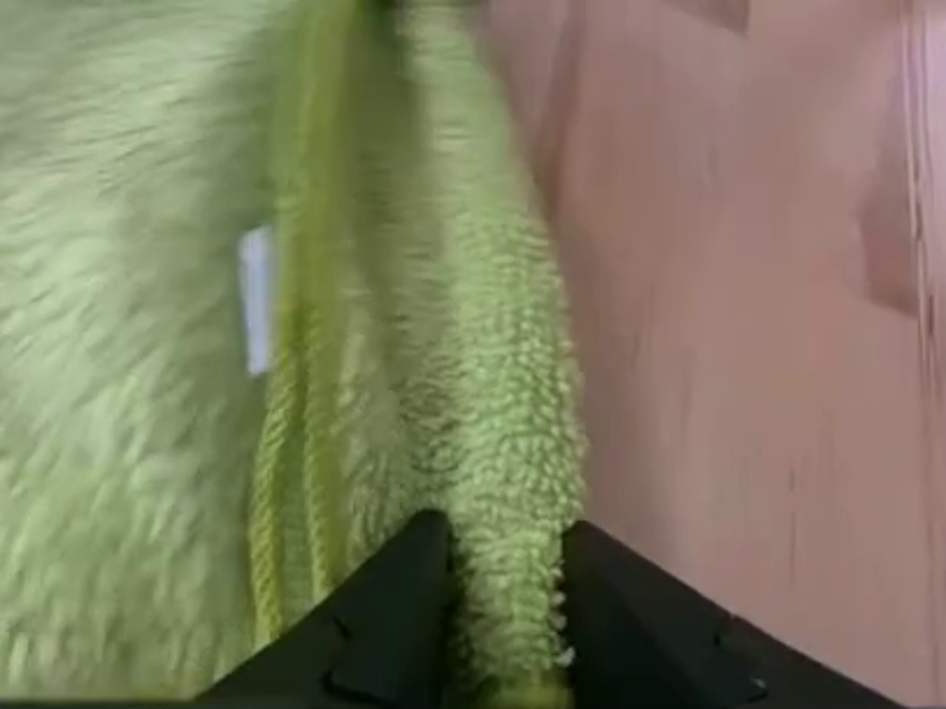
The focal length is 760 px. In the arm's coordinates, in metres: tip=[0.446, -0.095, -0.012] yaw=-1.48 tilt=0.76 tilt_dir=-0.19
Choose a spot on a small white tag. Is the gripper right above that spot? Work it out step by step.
Small white tag: at (259, 266)
Where the gripper would land: (512, 558)
Offset right in the image ≈ -0.039 m
Offset up in the image ≈ 0.043 m
Image right, in the arm's axes = (cos(yaw), sin(yaw)) = (cos(-1.48), sin(-1.48)) = (0.091, -0.996)
Image up, in the arm's axes = (-sin(yaw), cos(yaw)) = (0.996, 0.091)
Move = offset right × image right + offset up × image up = -0.039 × (0.091, -0.996) + 0.043 × (0.996, 0.091) = (0.039, 0.043) m
New position = tip + move = (0.446, -0.095) + (0.039, 0.043) = (0.485, -0.052) m
Distance to move = √(0.039² + 0.043²) = 0.058 m
Lined up (within 0.02 m)? 0.058 ≥ 0.02, so no
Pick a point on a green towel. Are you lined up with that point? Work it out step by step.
Green towel: at (15, 487)
Where the gripper would land: (512, 558)
Offset right in the image ≈ -0.068 m
Offset up in the image ≈ 0.006 m
Image right, in the arm's axes = (cos(yaw), sin(yaw)) = (cos(-1.48), sin(-1.48)) = (0.091, -0.996)
Image up, in the arm's axes = (-sin(yaw), cos(yaw)) = (0.996, 0.091)
Move = offset right × image right + offset up × image up = -0.068 × (0.091, -0.996) + 0.006 × (0.996, 0.091) = (0.000, 0.068) m
New position = tip + move = (0.446, -0.095) + (0.000, 0.068) = (0.446, -0.027) m
Distance to move = √(0.000² + 0.068²) = 0.068 m
Lined up (within 0.02 m)? 0.068 ≥ 0.02, so no
